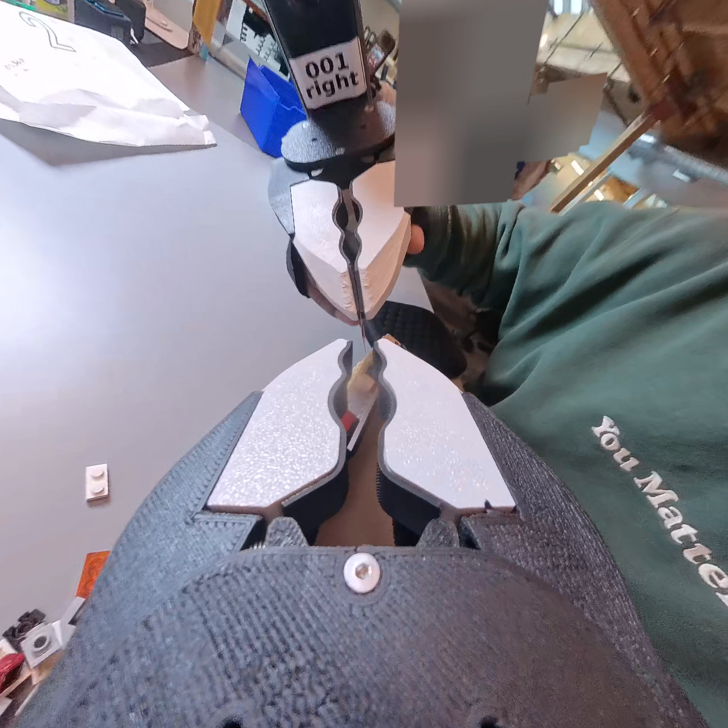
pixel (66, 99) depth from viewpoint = 27.5 cm
